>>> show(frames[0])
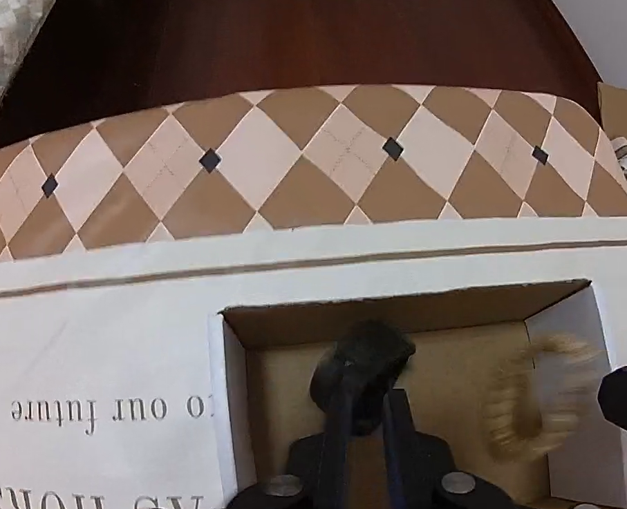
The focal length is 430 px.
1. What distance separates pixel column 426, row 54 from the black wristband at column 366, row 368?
1025 millimeters
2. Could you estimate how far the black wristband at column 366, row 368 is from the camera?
131 millimeters
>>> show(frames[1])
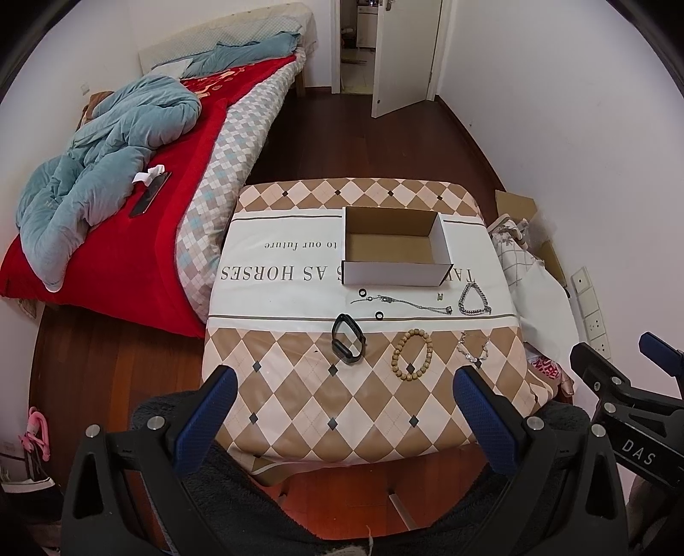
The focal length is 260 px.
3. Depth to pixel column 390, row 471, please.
667 millimeters
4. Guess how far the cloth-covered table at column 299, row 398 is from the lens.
372 millimeters
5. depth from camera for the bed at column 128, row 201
515 millimeters
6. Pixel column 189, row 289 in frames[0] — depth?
240 millimeters
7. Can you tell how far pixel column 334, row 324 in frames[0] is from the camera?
201 millimeters
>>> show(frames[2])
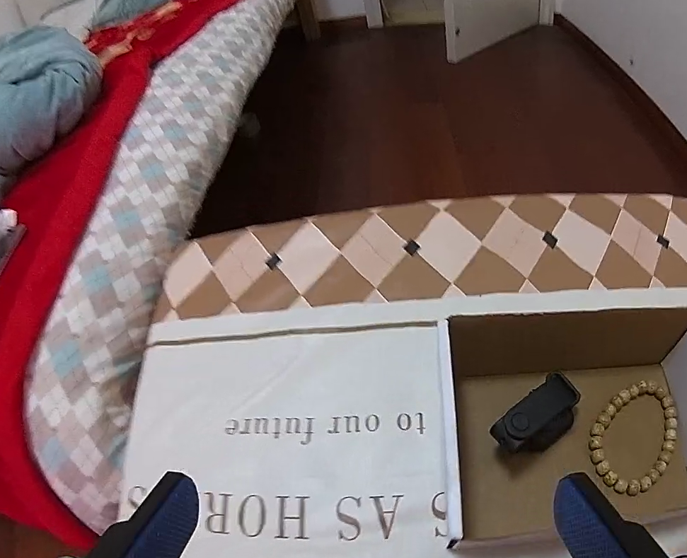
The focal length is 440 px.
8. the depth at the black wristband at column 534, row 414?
211 millimeters
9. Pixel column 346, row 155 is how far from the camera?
1243 millimeters
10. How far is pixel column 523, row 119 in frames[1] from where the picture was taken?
873 millimeters
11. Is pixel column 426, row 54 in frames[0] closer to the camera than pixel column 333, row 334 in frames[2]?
no
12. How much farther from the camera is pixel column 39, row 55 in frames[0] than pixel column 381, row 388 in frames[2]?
617 millimeters
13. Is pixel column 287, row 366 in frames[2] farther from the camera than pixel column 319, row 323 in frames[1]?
no
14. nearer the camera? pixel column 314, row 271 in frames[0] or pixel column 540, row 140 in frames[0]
pixel column 314, row 271 in frames[0]
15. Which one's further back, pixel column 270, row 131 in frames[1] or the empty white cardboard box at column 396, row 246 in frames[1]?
pixel column 270, row 131 in frames[1]
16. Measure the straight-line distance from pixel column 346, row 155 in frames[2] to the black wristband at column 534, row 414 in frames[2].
1124 millimeters
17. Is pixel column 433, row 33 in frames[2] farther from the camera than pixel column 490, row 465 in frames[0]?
yes
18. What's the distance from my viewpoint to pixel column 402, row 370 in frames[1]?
395 millimeters
